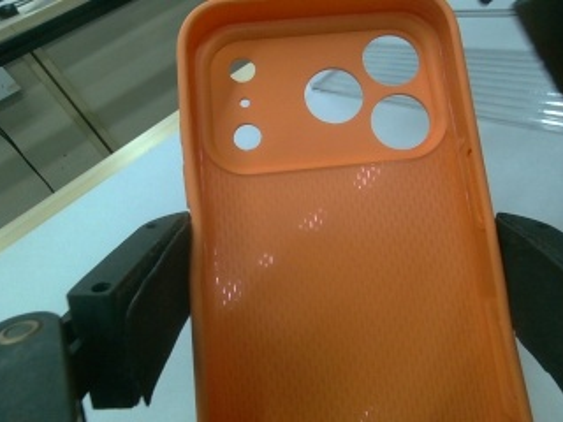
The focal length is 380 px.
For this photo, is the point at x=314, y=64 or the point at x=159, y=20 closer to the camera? the point at x=314, y=64
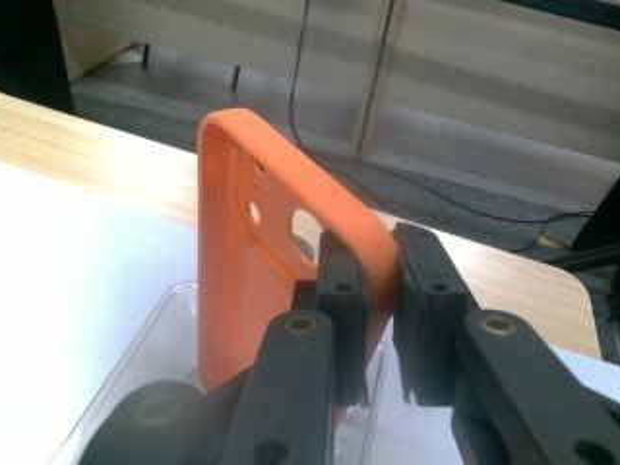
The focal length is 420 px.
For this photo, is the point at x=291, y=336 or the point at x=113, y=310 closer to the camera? the point at x=291, y=336
